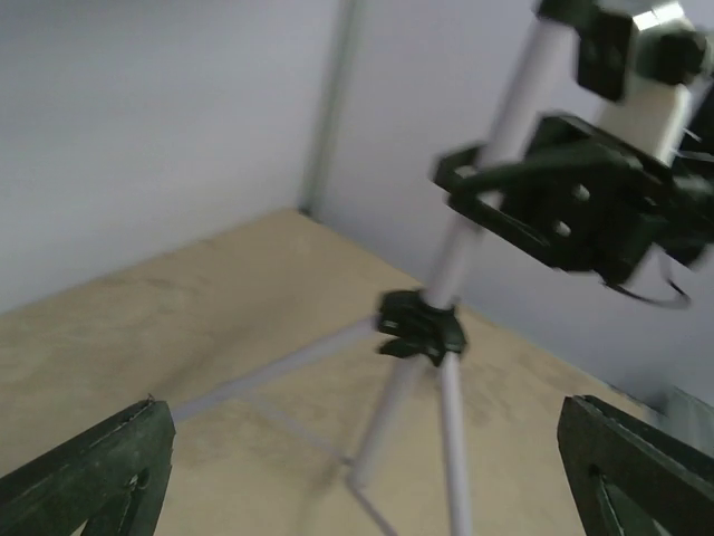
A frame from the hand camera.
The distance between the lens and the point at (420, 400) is 0.545 m.
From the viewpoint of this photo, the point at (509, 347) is 0.680 m away.
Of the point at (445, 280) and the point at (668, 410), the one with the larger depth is the point at (668, 410).
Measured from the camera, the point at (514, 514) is 0.451 m away.
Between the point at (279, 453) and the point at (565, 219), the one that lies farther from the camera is the point at (279, 453).
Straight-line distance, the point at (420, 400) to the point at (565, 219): 0.372 m.
